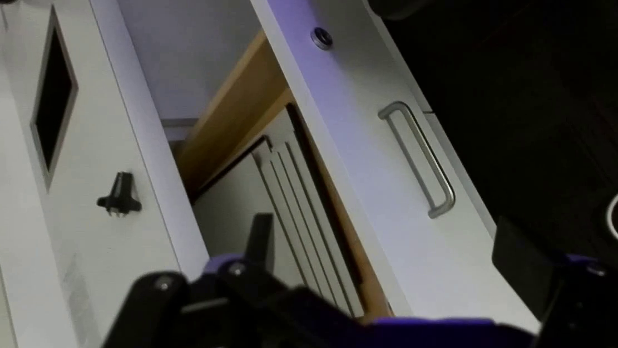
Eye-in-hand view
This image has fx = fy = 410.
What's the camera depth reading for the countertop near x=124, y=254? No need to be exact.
56cm
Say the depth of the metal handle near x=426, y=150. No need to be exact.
36cm
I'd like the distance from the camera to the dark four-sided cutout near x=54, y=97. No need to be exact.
73cm
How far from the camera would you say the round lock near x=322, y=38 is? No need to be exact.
39cm
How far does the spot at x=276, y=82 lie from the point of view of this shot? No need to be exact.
50cm
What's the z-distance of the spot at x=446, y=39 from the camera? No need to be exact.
107cm
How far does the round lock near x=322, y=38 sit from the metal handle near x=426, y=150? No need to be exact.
14cm
